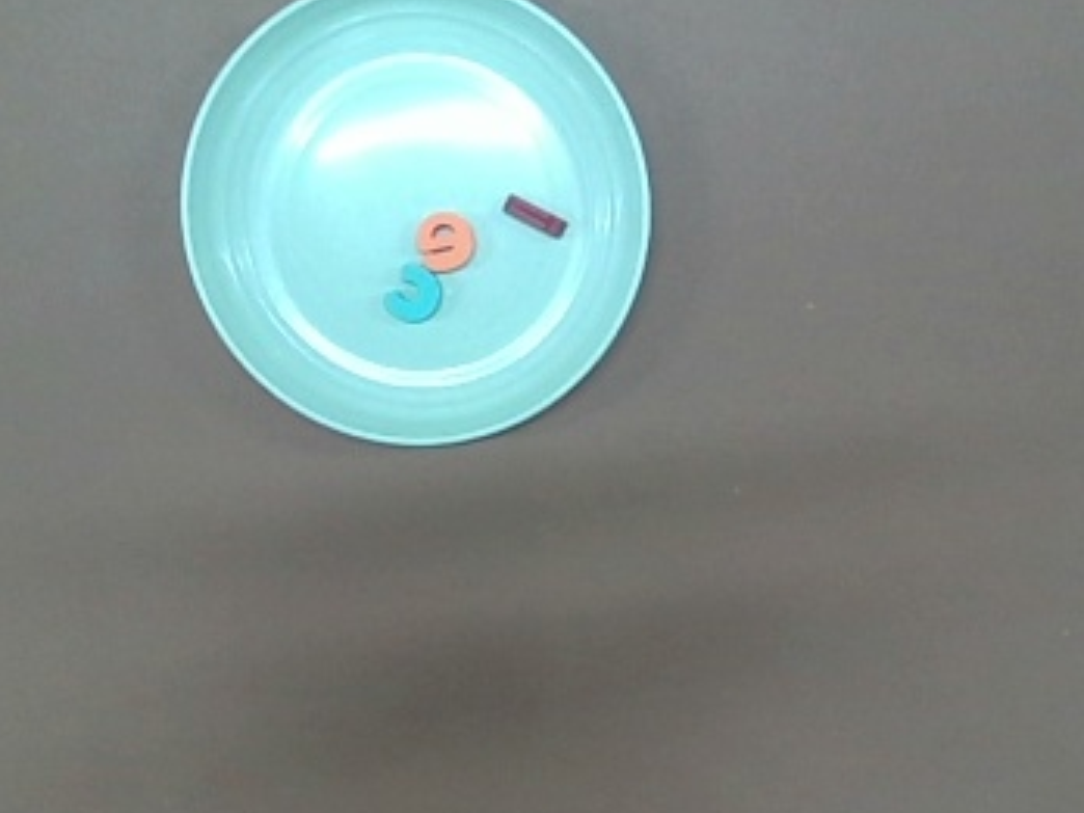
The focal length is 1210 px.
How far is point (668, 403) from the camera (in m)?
0.55
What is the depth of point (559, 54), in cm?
50.4
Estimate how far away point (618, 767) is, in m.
0.58
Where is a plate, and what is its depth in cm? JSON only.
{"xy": [412, 95], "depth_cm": 51.7}
